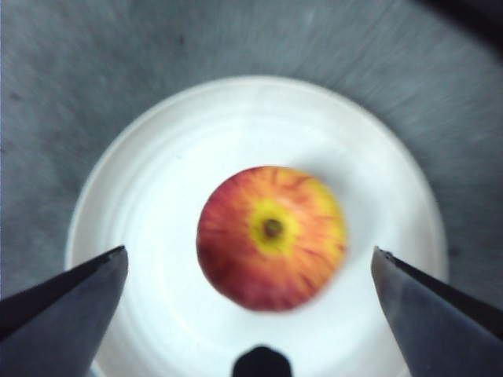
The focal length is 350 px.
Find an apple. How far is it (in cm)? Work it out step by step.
Pixel: (271, 233)
Edge pixels: (196, 238), (345, 238)
Apparent span = 345 - 196 = 149 px
Actual span: about 6.3 cm
Depth = focal length * actual span / apparent span = 350 * 6.3 / 149 = 14.8 cm
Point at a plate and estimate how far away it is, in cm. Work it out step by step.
Pixel: (174, 327)
Edge pixels: (256, 76), (256, 345)
Apparent span = 345 - 76 = 269 px
Actual span: about 15.4 cm
Depth = focal length * actual span / apparent span = 350 * 15.4 / 269 = 20.0 cm
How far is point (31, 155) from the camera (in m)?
0.238
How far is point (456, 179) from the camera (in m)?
0.212
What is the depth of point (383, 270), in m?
0.104
